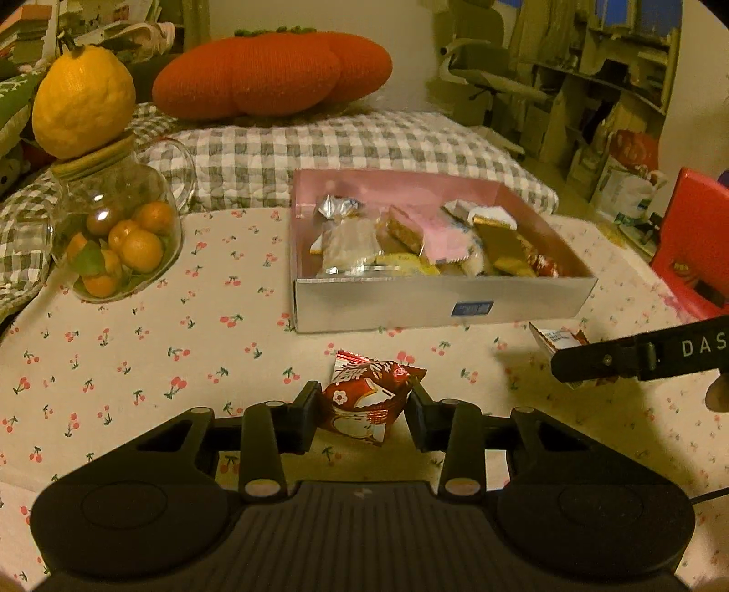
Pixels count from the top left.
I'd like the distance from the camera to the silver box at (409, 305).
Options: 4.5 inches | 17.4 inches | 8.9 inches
8.9 inches
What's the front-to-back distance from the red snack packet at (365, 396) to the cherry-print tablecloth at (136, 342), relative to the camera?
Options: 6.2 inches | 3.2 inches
3.2 inches
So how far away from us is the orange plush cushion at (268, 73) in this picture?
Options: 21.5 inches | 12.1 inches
12.1 inches
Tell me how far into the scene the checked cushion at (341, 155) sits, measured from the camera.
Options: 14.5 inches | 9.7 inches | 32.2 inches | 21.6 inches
14.5 inches
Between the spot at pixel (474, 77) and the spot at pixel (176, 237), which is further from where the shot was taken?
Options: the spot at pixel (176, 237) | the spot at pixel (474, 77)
the spot at pixel (474, 77)
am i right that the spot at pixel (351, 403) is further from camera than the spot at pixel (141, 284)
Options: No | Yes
No
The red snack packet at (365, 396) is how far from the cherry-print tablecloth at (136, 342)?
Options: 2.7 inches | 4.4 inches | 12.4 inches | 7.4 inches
7.4 inches
